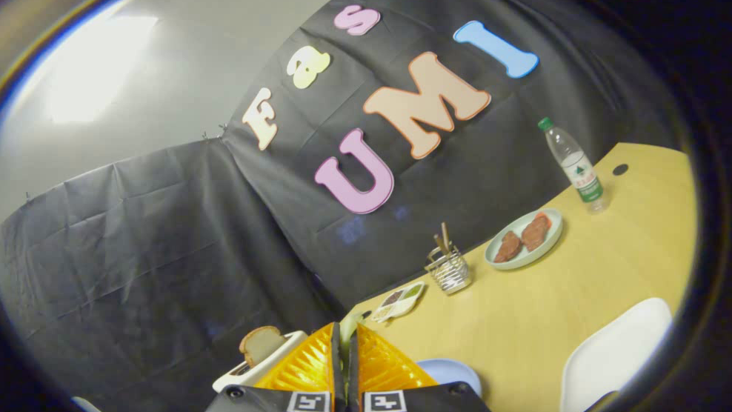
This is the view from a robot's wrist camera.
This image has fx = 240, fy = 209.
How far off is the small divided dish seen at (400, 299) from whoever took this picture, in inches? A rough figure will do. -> 25
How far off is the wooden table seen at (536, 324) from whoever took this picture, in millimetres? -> 239
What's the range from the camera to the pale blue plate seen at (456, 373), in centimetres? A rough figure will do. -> 23
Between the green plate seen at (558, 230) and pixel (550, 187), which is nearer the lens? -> green plate seen at (558, 230)
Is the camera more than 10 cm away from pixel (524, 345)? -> yes
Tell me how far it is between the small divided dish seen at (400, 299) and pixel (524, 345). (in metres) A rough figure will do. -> 0.45
